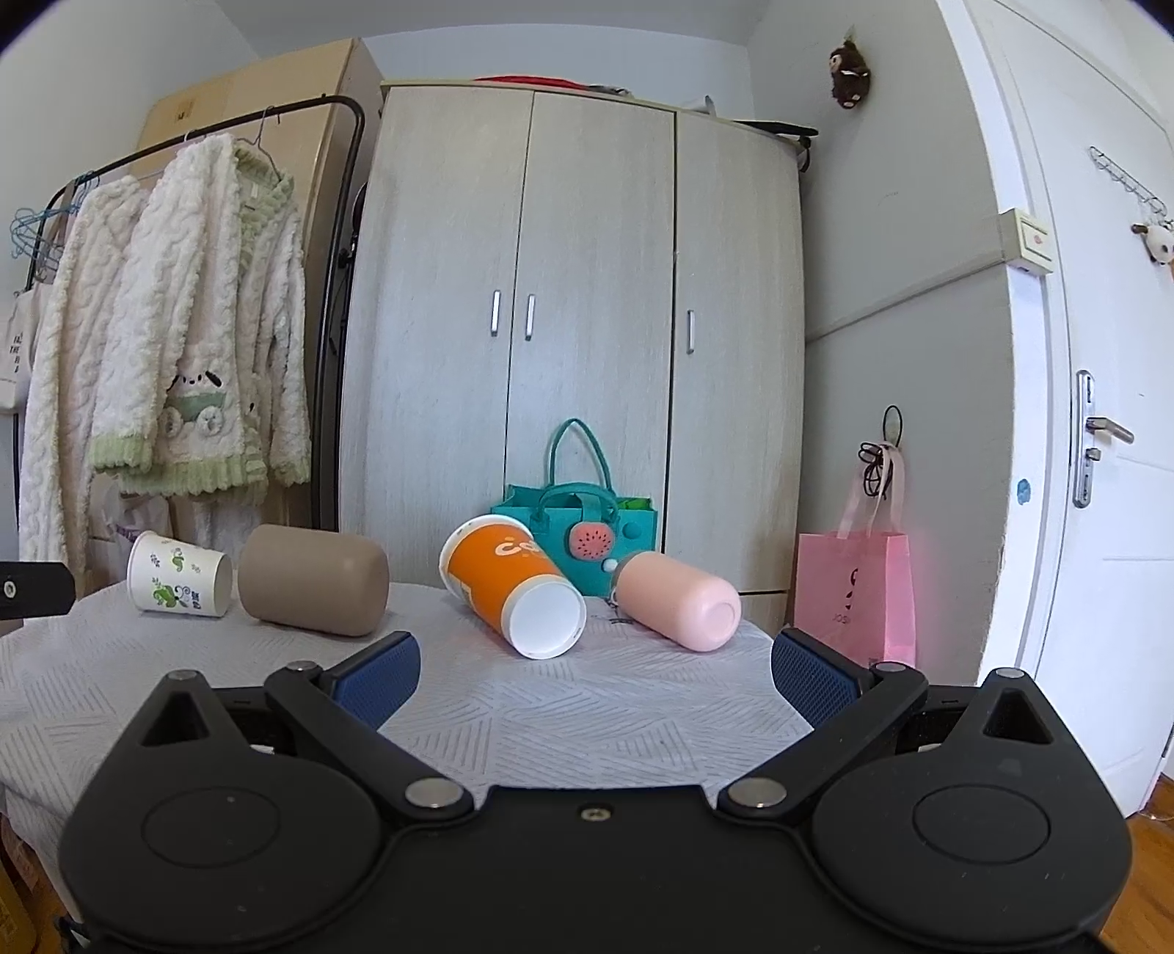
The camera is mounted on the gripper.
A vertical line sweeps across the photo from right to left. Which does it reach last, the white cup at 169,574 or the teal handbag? the white cup
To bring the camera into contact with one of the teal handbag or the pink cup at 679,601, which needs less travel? the pink cup
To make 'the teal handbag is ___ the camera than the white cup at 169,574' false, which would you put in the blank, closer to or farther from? closer to
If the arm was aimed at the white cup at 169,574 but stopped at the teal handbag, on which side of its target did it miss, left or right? right
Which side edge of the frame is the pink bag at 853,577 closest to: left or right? right
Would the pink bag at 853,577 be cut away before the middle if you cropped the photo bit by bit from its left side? no
